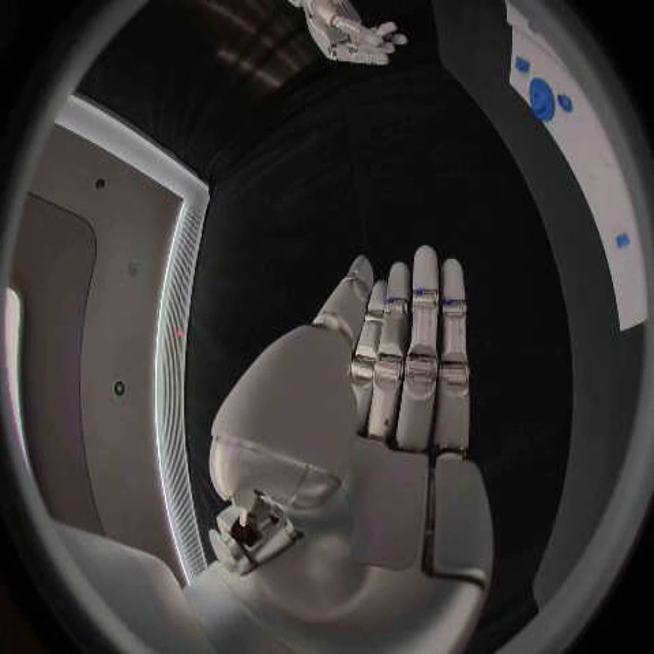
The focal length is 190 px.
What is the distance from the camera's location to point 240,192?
1080 millimetres

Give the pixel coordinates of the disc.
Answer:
(540, 98)

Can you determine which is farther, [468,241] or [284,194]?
[284,194]

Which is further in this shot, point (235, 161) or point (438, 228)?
point (235, 161)

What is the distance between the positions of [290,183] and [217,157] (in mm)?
928

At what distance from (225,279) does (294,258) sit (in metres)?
0.504

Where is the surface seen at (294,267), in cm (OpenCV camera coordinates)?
(-15.2, -20.6, 77.5)

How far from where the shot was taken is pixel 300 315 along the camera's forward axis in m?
0.728

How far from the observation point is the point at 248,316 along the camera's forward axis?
0.848 metres

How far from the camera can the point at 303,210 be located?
808 mm

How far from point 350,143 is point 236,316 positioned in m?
0.929

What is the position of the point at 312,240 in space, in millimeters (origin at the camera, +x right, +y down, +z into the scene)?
(-74, -299, 758)

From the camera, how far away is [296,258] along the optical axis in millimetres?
779

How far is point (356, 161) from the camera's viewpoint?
2.381ft

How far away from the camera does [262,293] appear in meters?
0.830

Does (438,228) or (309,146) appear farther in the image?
(309,146)

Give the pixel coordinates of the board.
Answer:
(586, 179)

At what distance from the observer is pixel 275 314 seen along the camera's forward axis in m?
0.779

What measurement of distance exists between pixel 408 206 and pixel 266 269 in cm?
66.5
